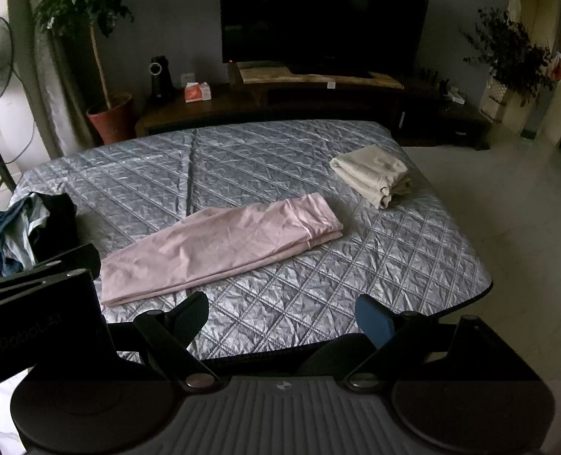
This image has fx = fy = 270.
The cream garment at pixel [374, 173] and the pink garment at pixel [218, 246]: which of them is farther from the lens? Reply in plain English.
Comparing how far the cream garment at pixel [374, 173] and the pink garment at pixel [218, 246] are from the camera, the farther is the cream garment.
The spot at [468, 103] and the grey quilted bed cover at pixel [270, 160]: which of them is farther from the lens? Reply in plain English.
Comparing how far the spot at [468, 103] and the grey quilted bed cover at pixel [270, 160] are from the camera, the farther is the spot at [468, 103].
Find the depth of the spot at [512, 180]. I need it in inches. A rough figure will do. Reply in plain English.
The depth of the spot at [512, 180] is 59 in.
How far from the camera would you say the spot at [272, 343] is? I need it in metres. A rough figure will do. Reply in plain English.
The spot at [272, 343] lies at roughly 0.40 m from the camera.
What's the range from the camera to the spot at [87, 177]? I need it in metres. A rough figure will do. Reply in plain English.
Along the camera's viewing axis, the spot at [87, 177] is 0.66 m out.
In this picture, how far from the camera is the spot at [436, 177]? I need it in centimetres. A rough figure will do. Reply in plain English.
The distance between the lens and the spot at [436, 177] is 141 cm.
